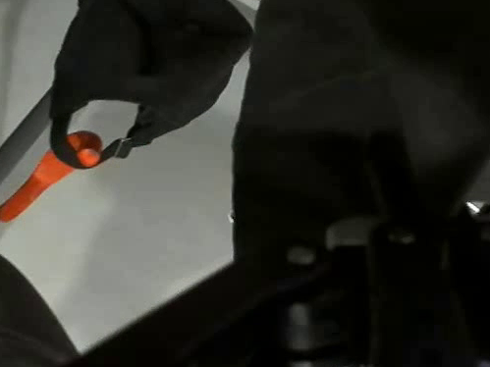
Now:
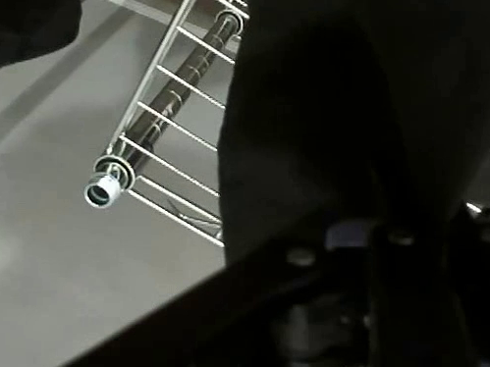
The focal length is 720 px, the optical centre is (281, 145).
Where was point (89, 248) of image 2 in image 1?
[165, 204]
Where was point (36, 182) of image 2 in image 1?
hidden
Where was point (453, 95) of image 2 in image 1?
moved
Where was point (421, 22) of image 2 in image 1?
moved
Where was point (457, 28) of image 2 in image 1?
moved
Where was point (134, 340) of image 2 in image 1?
on the gripper
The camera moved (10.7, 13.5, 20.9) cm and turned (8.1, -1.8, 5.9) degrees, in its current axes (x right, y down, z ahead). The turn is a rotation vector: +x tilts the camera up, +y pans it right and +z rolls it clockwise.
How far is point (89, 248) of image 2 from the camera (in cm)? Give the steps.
Same point in image 1: (165, 204)
Lens distortion: small
With the camera's turn undone = (165, 204) rotated by (-8.1, 1.8, -5.9) degrees = (198, 318)
Parallax in x = 198 − 89 = 109 px
Pixels from centre = 198 − 281 = -83 px
Depth = (focal length × move right − pixels from centre × move ahead) / parallax = (720 × 10.7 − (-83) × 20.9) / 109 = (7704 − (-1734.7)) / 109 = 9438.7 / 109 = 86.6 cm
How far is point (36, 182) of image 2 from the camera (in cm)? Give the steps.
Same point in image 1: hidden, so can't triangulate
Depth ≈ 92.4 cm
